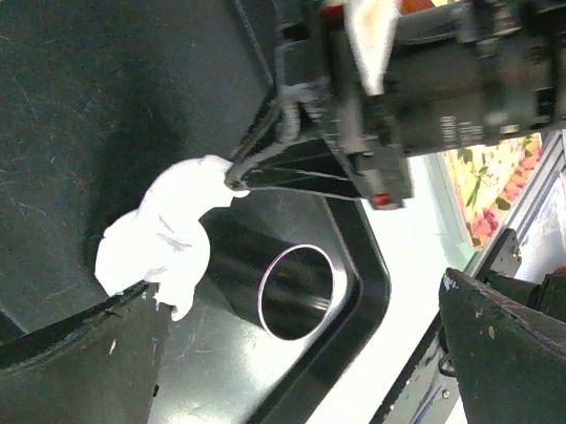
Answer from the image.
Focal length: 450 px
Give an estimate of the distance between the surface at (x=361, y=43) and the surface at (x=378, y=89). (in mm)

21 mm

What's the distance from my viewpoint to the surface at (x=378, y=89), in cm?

15.5 cm

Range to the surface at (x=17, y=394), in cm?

7.2 cm

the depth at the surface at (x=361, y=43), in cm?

13.9 cm

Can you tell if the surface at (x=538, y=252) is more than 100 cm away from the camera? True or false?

False

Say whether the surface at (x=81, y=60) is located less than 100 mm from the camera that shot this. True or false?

False

